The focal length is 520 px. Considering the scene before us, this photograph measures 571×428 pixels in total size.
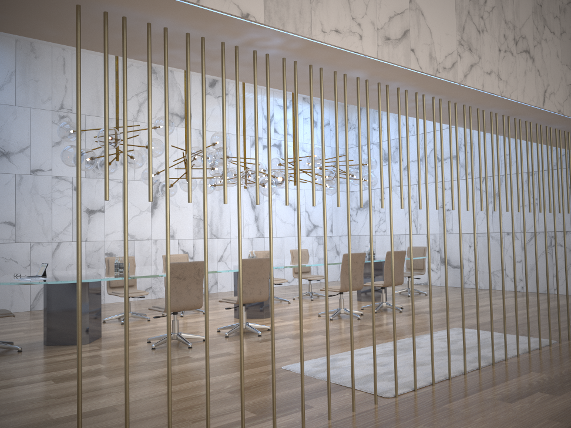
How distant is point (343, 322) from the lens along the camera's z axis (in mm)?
7553

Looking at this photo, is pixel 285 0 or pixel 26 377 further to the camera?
pixel 26 377

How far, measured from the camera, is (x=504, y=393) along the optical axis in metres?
4.08

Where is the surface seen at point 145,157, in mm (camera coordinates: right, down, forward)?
(-2965, -1199, 11063)

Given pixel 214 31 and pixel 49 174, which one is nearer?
pixel 214 31

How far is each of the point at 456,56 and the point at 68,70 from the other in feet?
27.0

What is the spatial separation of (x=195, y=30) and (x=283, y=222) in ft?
34.0

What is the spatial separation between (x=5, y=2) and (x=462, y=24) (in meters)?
3.42

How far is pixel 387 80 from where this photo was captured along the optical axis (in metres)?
4.18

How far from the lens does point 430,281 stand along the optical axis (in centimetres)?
437

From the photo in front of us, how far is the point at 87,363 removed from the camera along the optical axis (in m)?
5.37

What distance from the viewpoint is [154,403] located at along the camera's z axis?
13.2 ft

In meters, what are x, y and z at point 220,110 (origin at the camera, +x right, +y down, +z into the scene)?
(-1.53, -2.44, 12.31)

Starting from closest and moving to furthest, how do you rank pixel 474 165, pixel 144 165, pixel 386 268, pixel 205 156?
pixel 205 156
pixel 386 268
pixel 144 165
pixel 474 165

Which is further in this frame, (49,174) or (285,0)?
(49,174)

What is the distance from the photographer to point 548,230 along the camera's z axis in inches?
416

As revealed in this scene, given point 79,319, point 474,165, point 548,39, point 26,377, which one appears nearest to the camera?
point 79,319

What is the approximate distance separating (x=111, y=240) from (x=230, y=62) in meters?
7.68

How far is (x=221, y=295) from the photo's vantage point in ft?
37.5

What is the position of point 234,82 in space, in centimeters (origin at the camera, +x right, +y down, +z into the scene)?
(-124, -317, 1253)

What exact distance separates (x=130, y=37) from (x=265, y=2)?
86 cm

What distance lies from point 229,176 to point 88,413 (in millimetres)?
4314

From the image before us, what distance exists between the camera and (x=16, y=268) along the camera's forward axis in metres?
9.39
